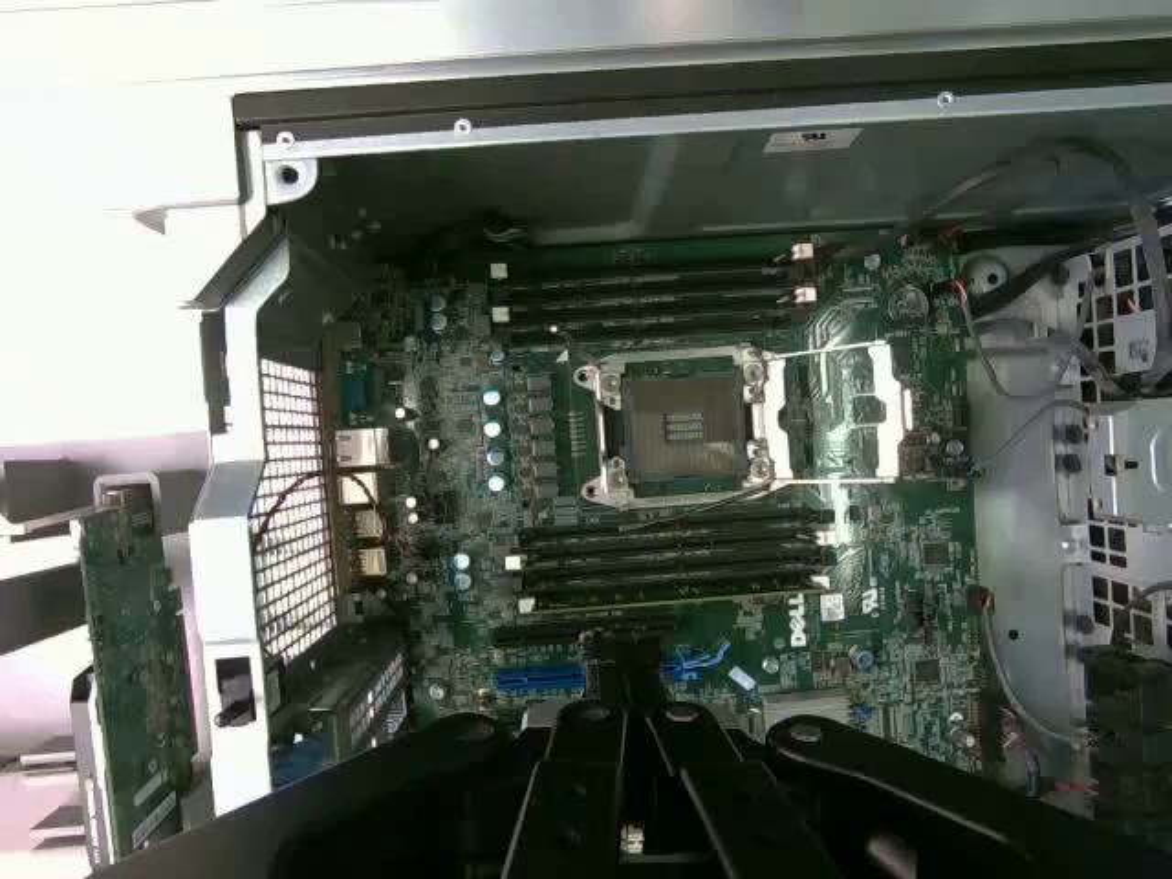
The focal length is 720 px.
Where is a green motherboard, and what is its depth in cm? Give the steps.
Pixel: (698, 444)
Endpoints: (353, 529), (971, 497)
Size in the image = sqrt((971 - 353)**2 + (529 - 497)**2) = 619 px
True size ~ 29.9 cm
Distance = focal length * true size / size in the image = 720 * 29.9 / 619 = 34.8 cm
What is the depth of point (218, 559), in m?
0.201
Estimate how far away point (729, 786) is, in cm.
8.4
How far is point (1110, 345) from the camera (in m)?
0.340
